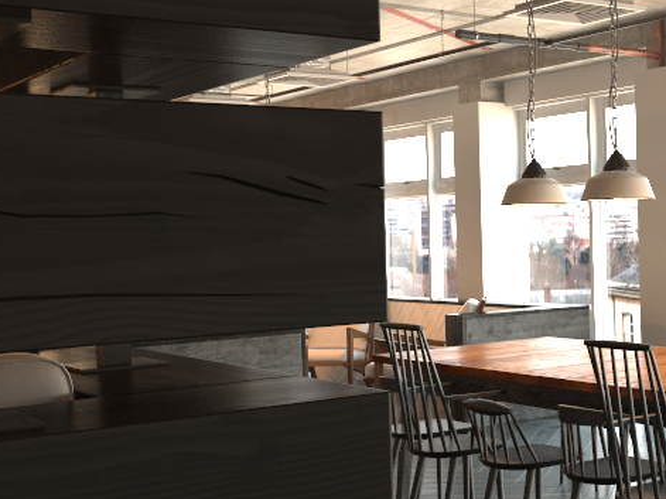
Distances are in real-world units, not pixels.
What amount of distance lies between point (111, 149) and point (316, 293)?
0.31 m

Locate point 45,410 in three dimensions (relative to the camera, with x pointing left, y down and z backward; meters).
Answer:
(0.35, 0.21, -1.69)

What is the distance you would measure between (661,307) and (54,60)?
755cm

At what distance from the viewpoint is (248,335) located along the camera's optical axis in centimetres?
786

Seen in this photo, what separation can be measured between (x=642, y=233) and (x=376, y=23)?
306 inches

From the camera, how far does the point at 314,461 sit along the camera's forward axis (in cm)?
162

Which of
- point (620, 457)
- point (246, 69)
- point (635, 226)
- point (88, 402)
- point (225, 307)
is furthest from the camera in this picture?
point (635, 226)

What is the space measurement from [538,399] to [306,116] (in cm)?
374

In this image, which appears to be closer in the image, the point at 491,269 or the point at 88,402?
the point at 88,402

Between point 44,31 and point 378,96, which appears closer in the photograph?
point 44,31

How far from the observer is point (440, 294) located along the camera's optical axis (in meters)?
12.9

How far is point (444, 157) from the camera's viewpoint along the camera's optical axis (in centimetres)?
1276

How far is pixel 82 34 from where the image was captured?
5.39 feet

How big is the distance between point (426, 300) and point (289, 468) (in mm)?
9262

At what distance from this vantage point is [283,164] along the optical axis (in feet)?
5.24

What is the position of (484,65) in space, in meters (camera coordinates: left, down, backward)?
(-1.41, -1.74, -11.20)

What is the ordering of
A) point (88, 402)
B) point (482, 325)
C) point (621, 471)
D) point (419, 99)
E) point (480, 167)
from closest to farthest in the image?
1. point (88, 402)
2. point (621, 471)
3. point (482, 325)
4. point (480, 167)
5. point (419, 99)

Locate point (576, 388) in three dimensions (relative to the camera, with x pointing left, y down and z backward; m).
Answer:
(-1.00, 0.58, -4.82)

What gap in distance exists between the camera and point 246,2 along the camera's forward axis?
62.1 inches

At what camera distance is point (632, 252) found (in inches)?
393

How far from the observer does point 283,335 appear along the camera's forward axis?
7.96 meters

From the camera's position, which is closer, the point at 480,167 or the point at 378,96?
the point at 480,167

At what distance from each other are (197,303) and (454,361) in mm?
4393
